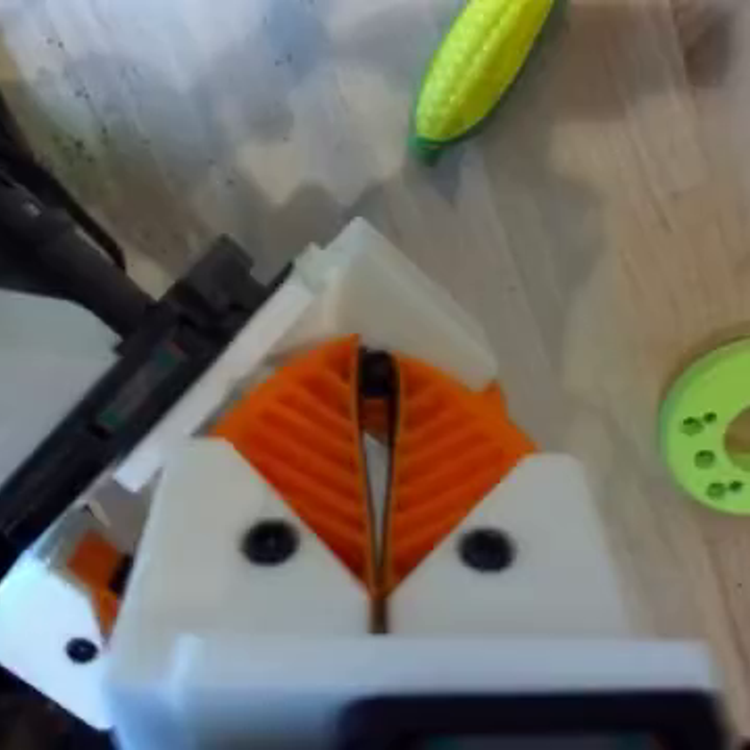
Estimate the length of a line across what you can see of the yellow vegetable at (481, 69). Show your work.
Real span ≈ 3.2 cm
Edges: (442, 42), (509, 88)
Span in the image = √((509 − 442)² + (88 − 42)²) = 81 px
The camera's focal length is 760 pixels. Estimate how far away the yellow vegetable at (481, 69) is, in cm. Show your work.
Depth = focal length × real span ÷ span in the image = 760 × 3.2 ÷ 81 = 30.0 cm
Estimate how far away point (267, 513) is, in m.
0.144
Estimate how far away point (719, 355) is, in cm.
35.1
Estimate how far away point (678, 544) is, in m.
0.402
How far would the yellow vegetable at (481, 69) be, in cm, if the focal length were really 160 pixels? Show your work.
Depth = focal length × real span ÷ span in the image = 160 × 3.2 ÷ 81 = 6.3 cm
